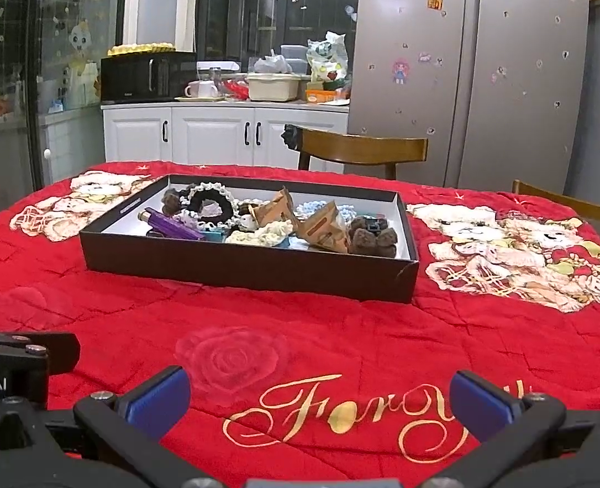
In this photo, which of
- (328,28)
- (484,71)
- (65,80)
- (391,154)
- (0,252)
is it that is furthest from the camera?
(328,28)

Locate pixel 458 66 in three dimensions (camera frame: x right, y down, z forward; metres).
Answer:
(0.571, -0.666, 1.342)

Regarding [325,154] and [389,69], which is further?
[389,69]

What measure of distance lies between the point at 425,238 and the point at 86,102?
2.195m

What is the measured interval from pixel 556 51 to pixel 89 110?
2313mm

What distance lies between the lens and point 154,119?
199.5 centimetres

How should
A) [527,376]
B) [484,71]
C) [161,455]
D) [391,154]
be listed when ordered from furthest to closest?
1. [484,71]
2. [391,154]
3. [527,376]
4. [161,455]

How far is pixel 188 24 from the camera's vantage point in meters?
2.163

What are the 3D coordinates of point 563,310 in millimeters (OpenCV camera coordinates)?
(254, 61, 336)

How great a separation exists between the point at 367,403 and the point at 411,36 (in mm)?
1443

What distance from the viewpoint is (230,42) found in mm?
2303

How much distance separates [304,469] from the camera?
0.190 m

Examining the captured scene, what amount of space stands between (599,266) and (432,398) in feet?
1.174

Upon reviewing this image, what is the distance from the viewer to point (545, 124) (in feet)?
4.414

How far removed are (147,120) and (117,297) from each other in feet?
6.304

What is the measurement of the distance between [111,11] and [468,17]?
200.7cm

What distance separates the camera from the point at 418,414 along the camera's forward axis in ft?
0.732

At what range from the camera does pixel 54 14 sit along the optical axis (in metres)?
1.599

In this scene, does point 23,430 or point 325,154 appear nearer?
point 23,430

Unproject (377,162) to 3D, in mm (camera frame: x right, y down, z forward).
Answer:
(238, -256, 1258)

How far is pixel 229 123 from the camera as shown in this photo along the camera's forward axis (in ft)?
6.370

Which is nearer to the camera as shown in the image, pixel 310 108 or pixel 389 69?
pixel 389 69

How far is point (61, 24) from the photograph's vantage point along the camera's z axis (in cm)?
166.1
